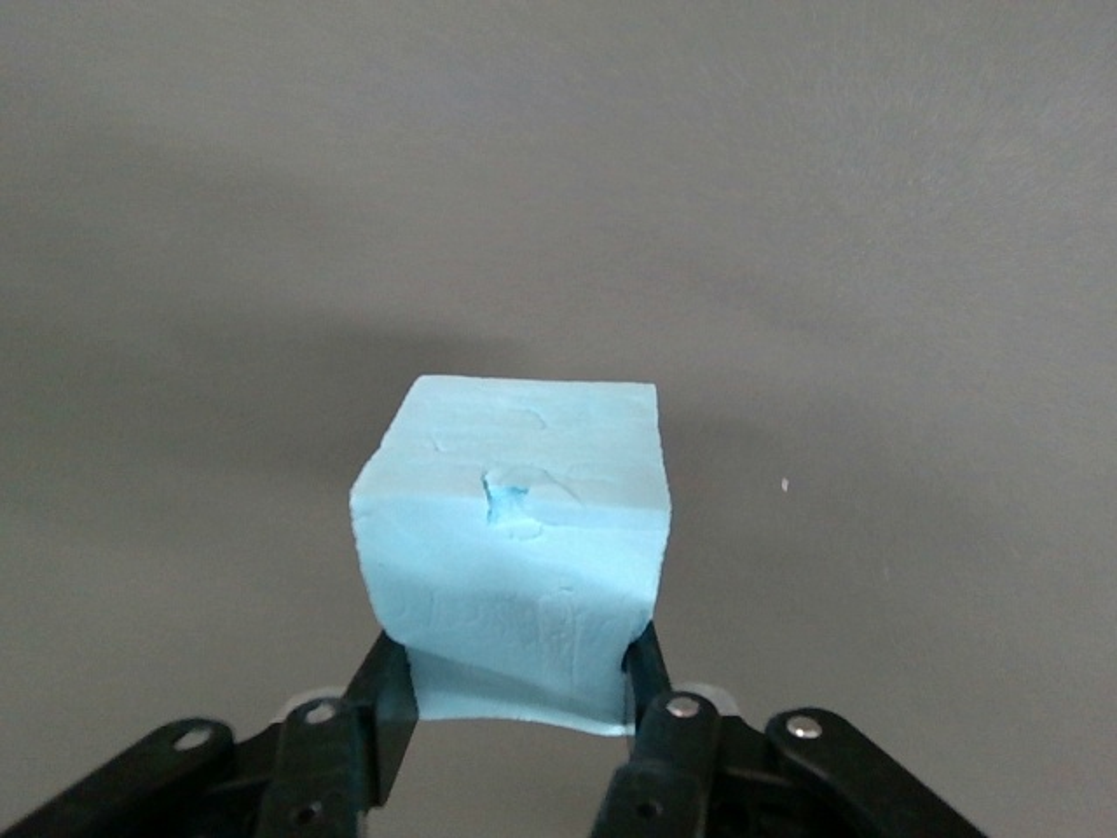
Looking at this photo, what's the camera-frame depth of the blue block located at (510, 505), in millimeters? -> Approx. 128 mm
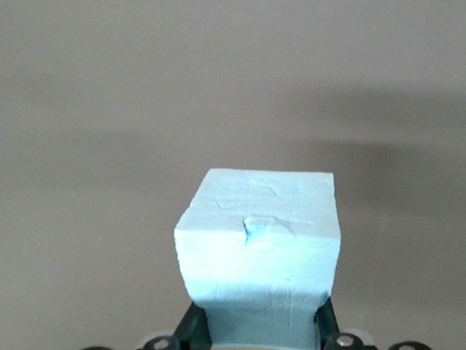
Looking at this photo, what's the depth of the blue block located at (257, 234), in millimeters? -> Approx. 128 mm
